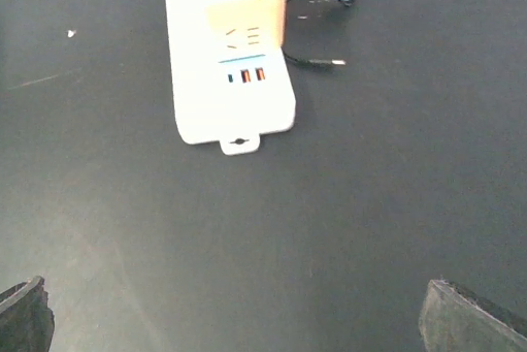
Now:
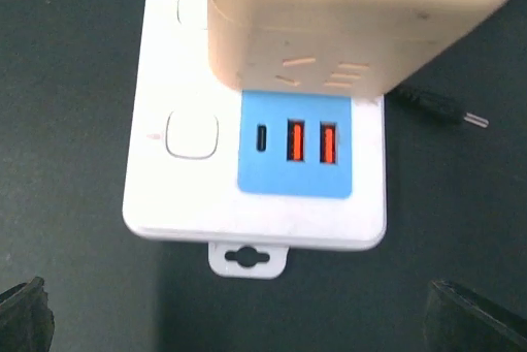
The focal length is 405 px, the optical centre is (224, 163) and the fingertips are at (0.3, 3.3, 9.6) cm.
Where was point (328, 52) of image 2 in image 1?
[240, 24]
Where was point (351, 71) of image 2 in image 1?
[254, 34]
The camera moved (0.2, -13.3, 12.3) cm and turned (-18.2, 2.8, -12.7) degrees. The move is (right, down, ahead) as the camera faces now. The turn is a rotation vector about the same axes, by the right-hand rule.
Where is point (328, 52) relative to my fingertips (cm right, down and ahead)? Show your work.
In image 1: (240, 24)
Lens distortion: small
Without the rotation = (240, 24) rotated by (18.2, -2.8, 12.7) degrees = (273, -135)
Parallax in y = -135 - 52 = -187 px
Pixels from centre = -135 - 163 = -298 px
Depth = (focal length * move down - pixels from centre * move ahead) / parallax = (405 * (-13.3) - (-298) * 12.3) / (-187) = (-5386.5 - (-3665.4)) / (-187) = -1721.1 / (-187) = 9.2 cm
Right of the camera = (x - centre x) * depth / focal length = (328 - 224) * 9.2 / 405 = 2.4 cm
Down from the camera = (y - centre y) * depth / focal length = (52 - 163) * 9.2 / 405 = -2.5 cm
From the fingertips = (right, down, depth) - fingertips = (2.4, -2.5, 9.2) - (0.3, 3.3, 9.6) = (2.1, -5.8, -0.4) cm
Between the fingers? no
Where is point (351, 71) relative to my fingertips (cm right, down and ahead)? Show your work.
In image 1: (254, 34)
Lens distortion: small
Without the rotation = (254, 34) rotated by (18.2, -2.8, 12.7) degrees = (286, -118)
Parallax in y = -118 - 71 = -189 px
Pixels from centre = -118 - 163 = -281 px
Depth = (focal length * move down - pixels from centre * move ahead) / parallax = (405 * (-13.3) - (-281) * 12.3) / (-189) = (-5386.5 - (-3456.3)) / (-189) = -1930.2 / (-189) = 10.2 cm
Right of the camera = (x - centre x) * depth / focal length = (351 - 224) * 10.2 / 405 = 3.2 cm
Down from the camera = (y - centre y) * depth / focal length = (71 - 163) * 10.2 / 405 = -2.3 cm
From the fingertips = (right, down, depth) - fingertips = (3.2, -2.3, 10.2) - (0.3, 3.3, 9.6) = (2.9, -5.6, 0.6) cm
Between the fingers? no
